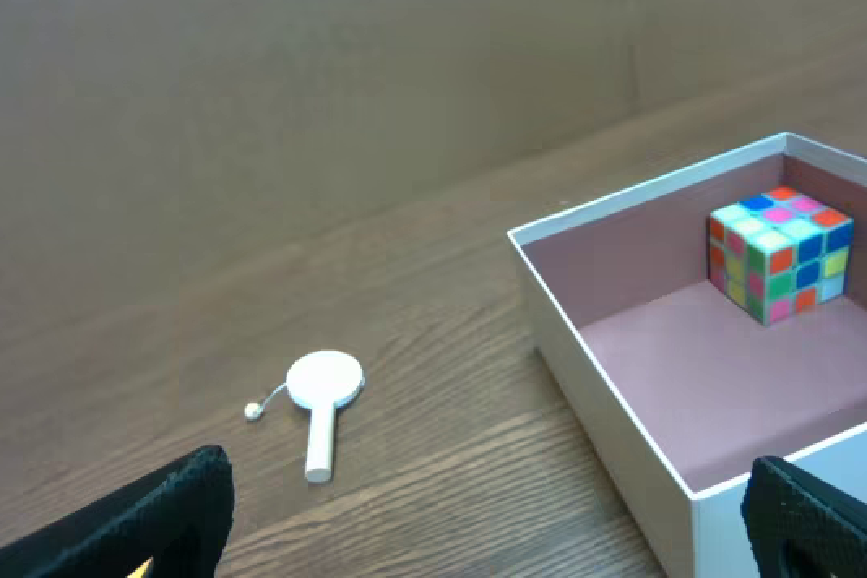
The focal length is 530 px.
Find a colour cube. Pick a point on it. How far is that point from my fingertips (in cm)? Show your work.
Where the fingertips would meet: at (486, 473), depth ≈ 9.5 cm
Colour cube: at (776, 234), depth ≈ 30.2 cm
Ahead = object depth - fingertip depth = 30.2 - 9.5 = 20.7 cm
Right of the fingertips ≈ 16.5 cm
Down from the fingertips ≈ -6.4 cm
Distance = √(ahead² + right² + down²) = √(20.7² + 16.5² + (-6.4)²) = 27.2 cm
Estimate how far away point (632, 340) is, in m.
0.336
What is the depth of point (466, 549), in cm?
25.2
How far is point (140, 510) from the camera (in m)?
0.070
